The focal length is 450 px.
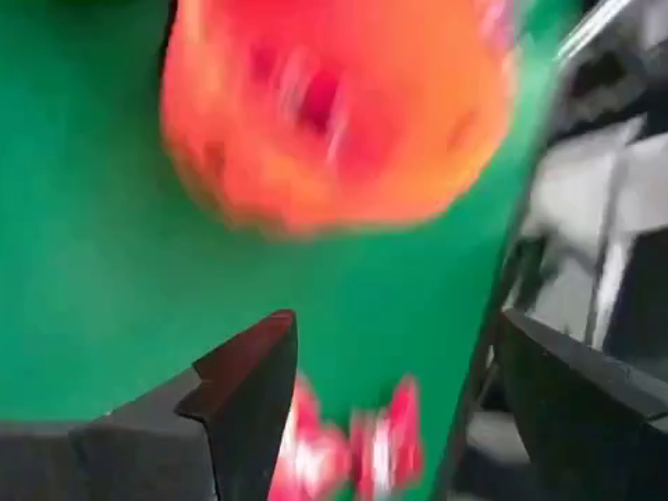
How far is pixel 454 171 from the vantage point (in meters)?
0.245

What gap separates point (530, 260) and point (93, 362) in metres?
0.359

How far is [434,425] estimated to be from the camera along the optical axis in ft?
1.197

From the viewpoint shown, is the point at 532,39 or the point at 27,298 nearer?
the point at 27,298

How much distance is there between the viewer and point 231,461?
2.63 inches

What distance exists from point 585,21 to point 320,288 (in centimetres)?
51.1

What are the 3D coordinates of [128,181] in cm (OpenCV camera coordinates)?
(-12.2, -4.1, 27.6)

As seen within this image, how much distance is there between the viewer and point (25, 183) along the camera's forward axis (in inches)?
9.79

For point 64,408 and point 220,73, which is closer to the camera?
point 220,73

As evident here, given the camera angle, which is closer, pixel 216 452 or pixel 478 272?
pixel 216 452

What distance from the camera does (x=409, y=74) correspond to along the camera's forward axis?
29.3 cm

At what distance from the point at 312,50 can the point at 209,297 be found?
0.584ft

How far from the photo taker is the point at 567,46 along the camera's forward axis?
564mm

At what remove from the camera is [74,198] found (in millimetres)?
260

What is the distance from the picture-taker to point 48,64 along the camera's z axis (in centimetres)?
26.1

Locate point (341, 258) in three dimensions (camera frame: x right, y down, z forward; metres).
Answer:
(0.006, 0.006, 0.343)

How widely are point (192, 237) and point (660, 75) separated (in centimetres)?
73.8

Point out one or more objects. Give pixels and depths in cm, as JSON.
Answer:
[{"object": "orange bucket", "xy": [331, 112], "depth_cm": 31.0}]
